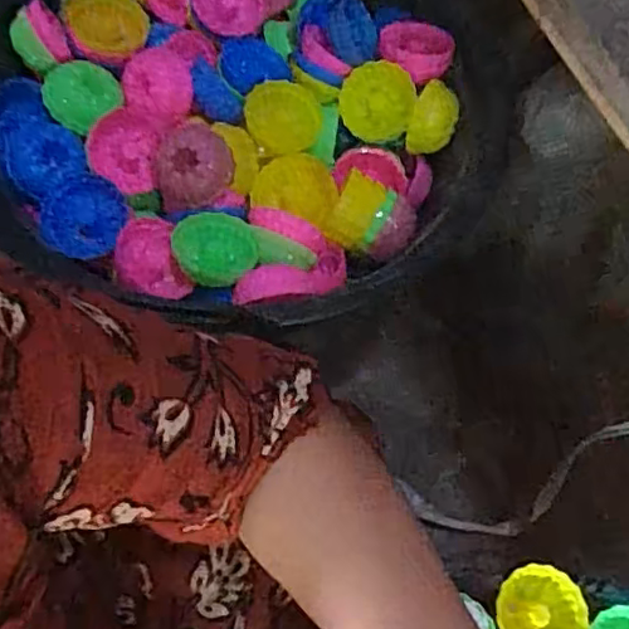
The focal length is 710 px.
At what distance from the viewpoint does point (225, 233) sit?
0.516 meters

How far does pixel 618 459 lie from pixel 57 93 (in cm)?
67.7

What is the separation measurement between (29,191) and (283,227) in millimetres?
186

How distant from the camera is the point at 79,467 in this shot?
25.8cm

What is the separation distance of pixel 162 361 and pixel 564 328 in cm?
74.5

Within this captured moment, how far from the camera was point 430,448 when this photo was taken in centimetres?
79.5

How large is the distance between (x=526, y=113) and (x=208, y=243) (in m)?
0.580

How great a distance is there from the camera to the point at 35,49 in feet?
1.795

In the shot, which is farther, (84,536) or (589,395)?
(589,395)

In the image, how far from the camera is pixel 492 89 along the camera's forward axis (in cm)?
90.2

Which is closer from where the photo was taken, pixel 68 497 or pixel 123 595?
pixel 68 497

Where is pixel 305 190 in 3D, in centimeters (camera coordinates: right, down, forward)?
(-0.7, -9.8, 55.7)

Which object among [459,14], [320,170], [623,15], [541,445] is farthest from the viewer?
[541,445]

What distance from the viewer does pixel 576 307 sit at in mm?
931

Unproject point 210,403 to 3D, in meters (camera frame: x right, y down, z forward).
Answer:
(-0.043, 0.037, 0.300)

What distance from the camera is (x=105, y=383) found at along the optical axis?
0.265 meters

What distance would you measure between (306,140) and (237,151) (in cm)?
7.5

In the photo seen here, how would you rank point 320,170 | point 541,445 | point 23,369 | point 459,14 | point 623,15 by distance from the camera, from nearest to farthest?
point 23,369
point 623,15
point 320,170
point 459,14
point 541,445

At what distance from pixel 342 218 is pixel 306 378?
22.0 centimetres

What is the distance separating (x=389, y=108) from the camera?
0.568 metres

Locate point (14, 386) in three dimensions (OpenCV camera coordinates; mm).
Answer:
(-97, 23, 234)

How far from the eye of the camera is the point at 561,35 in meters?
0.464
